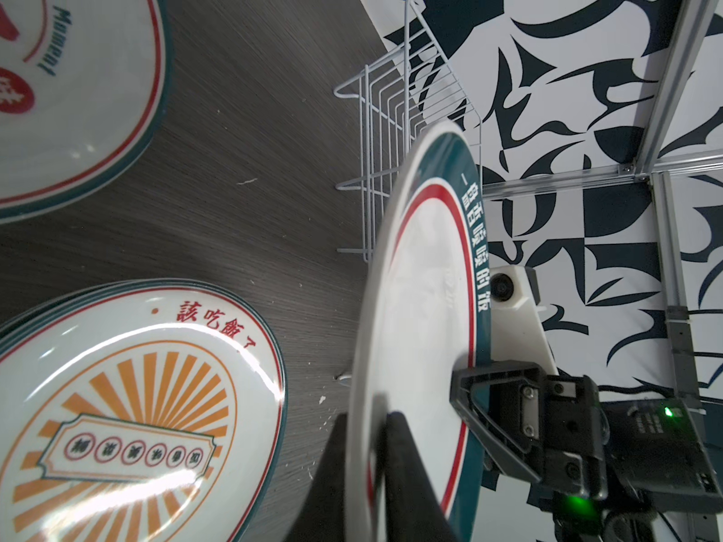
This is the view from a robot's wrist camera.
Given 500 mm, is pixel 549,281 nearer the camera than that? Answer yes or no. No.
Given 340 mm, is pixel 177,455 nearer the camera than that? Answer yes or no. Yes.
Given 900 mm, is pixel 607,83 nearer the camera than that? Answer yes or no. Yes.
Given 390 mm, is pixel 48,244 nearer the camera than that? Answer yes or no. Yes.
